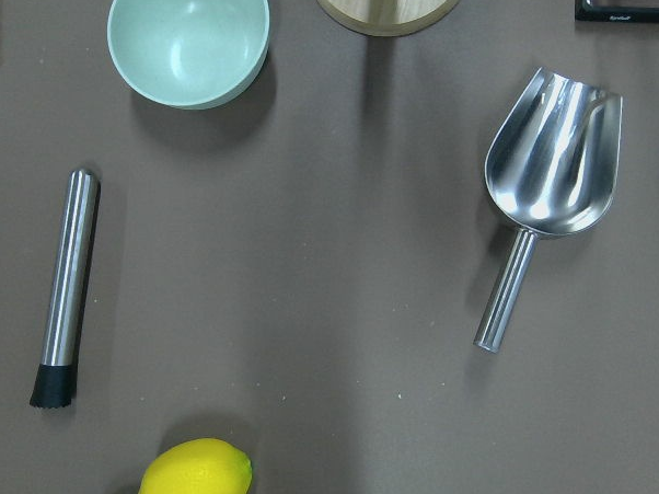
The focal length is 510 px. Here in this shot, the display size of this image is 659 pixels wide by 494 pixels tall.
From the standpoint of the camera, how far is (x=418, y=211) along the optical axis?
17.02 inches

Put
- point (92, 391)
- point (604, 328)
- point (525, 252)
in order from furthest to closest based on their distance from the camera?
point (92, 391) > point (604, 328) > point (525, 252)

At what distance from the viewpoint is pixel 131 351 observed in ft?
1.47

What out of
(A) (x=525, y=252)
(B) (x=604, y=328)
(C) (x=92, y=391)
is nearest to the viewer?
(A) (x=525, y=252)

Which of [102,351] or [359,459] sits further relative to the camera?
[102,351]

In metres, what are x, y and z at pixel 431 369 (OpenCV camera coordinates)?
(0.085, 0.102, 0.420)

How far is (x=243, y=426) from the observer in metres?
0.43

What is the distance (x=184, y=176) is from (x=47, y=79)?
167mm

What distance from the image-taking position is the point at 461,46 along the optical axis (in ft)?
1.45

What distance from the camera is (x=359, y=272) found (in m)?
0.43

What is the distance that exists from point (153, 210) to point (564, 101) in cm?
36.2

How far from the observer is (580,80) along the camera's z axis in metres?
0.43

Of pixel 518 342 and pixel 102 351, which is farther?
pixel 102 351

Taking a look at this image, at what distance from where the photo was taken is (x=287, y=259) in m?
0.44

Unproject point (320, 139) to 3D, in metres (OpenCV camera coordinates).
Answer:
(-0.008, -0.095, 0.447)

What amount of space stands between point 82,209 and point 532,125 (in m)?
0.39

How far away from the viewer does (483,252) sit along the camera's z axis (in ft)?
1.39

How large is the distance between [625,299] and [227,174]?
35.2 cm

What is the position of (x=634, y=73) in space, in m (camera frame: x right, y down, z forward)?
(0.257, -0.146, 0.424)

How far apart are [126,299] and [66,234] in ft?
0.25

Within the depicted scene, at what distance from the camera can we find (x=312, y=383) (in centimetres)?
42.9

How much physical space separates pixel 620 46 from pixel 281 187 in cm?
31.2

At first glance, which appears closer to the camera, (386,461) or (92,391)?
(386,461)
